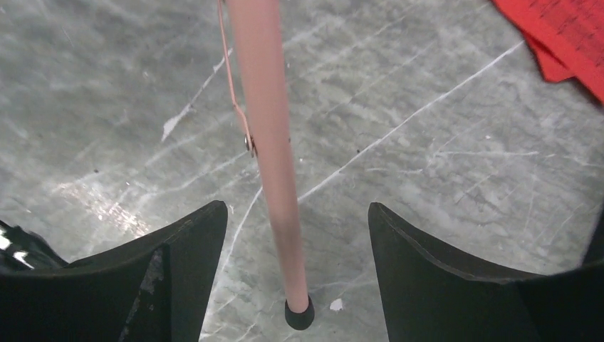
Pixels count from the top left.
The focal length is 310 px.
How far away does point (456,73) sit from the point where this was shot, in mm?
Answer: Estimated at 259 millimeters.
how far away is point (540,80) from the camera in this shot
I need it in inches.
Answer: It's 10.5 inches away.
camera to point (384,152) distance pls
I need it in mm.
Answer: I'd estimate 242 millimeters.
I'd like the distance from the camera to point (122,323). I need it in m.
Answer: 0.067 meters or so.
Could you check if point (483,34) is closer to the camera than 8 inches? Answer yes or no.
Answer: no
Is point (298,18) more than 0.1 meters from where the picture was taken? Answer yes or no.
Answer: yes
